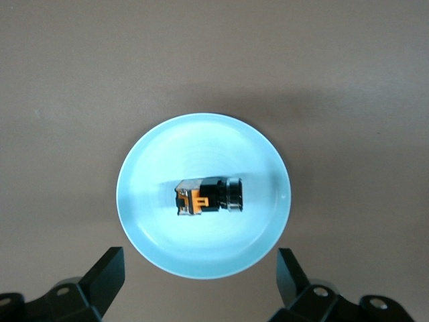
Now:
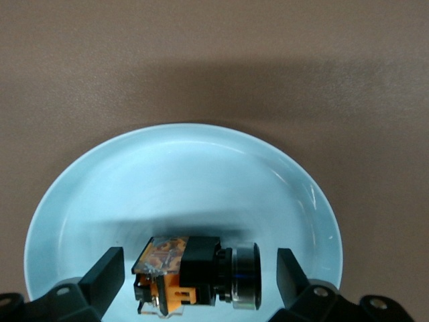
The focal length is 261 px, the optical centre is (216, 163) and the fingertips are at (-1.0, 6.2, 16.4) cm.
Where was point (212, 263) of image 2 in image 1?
[217, 186]
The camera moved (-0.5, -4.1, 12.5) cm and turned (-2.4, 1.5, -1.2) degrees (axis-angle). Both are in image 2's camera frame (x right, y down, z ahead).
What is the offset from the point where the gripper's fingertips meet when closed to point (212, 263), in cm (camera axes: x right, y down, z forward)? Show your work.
Same point in image 1: (217, 186)
Lens distortion: small
With the camera's turn undone = (217, 186) rotated by (2.4, -1.5, 1.2) degrees = (210, 175)
Parallax in y = 175 - 263 = -88 px
Pixels from centre = 175 - 163 = 12 px
Depth = (focal length × move down - pixels from centre × move ahead) / parallax = (261 × (-4.1) - 12 × 12.5) / (-88) = (-1070.1 - 150) / (-88) = -1220.1 / (-88) = 13.9 cm
Right of the camera = (x - centre x) × depth / focal length = (212 - 216) × 13.9 / 261 = -0.2 cm
Down from the camera = (y - centre y) × depth / focal length = (263 - 163) × 13.9 / 261 = 5.3 cm
Offset = (right, down, depth) - fingertips = (-0.2, 5.3, 13.9) - (-1.0, 6.2, 16.4) = (0.8, -0.9, -2.5) cm
Would closing now pinch that exact spot? maybe
